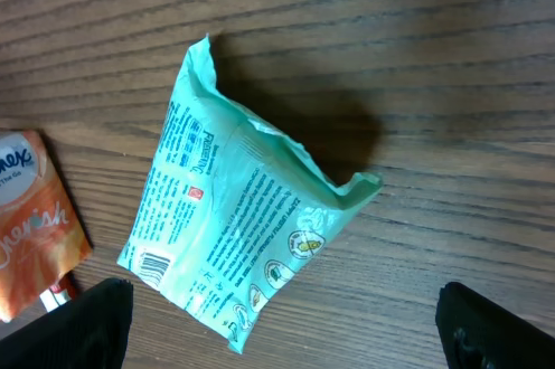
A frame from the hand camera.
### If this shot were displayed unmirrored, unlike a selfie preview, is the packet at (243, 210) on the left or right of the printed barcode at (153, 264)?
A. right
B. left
A

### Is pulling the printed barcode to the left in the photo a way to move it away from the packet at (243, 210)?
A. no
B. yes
B

